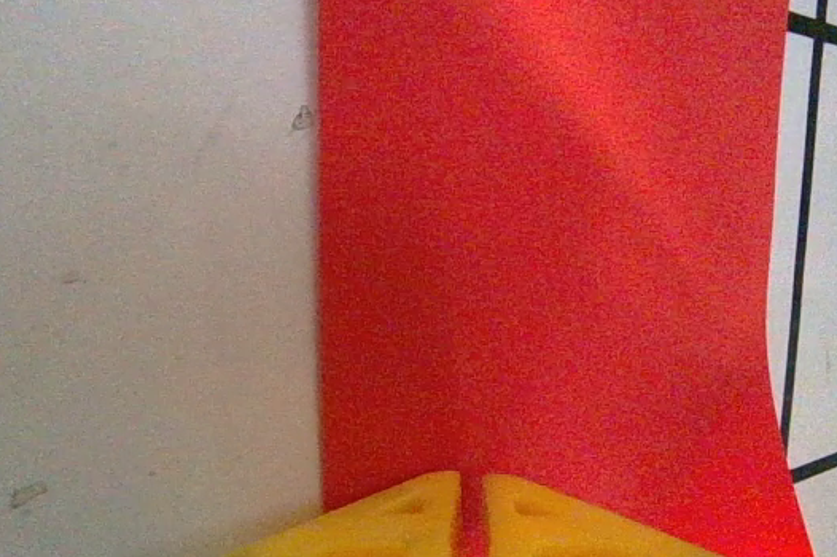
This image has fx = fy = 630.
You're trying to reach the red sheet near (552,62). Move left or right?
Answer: right
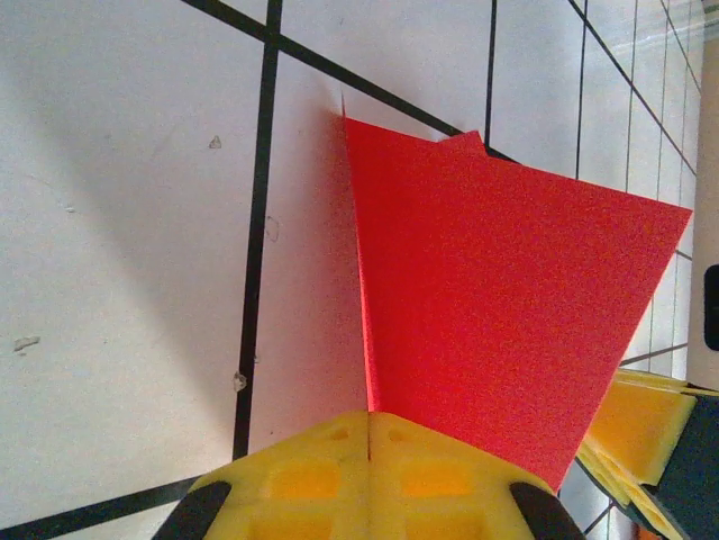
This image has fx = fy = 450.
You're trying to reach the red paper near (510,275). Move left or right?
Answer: right
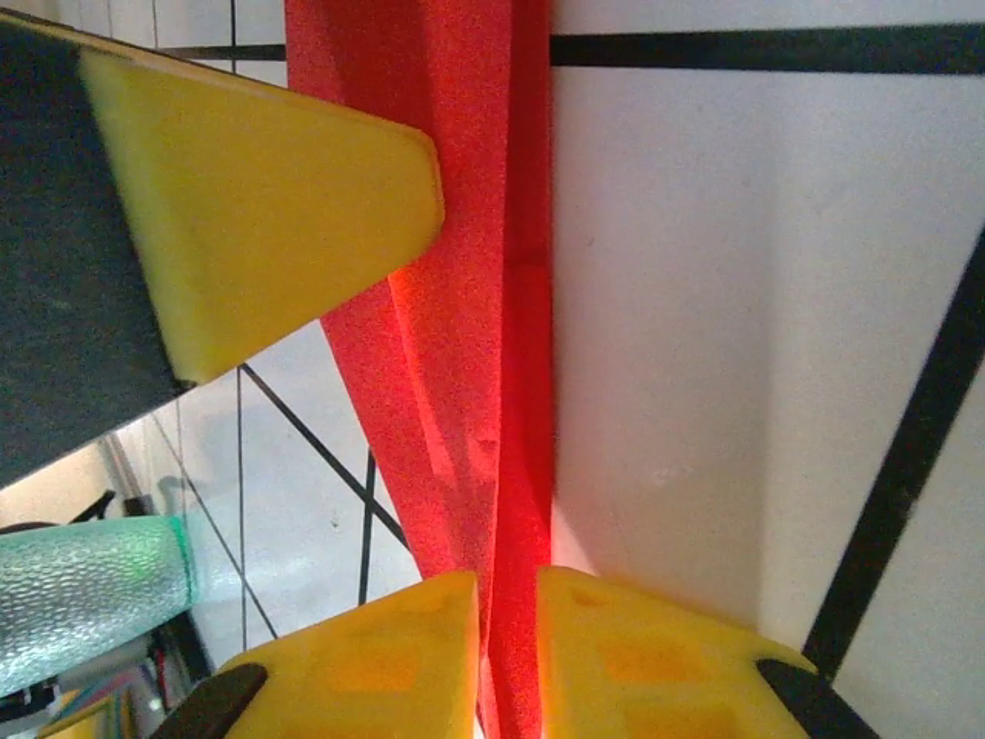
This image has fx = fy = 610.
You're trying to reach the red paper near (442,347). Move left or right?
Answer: left
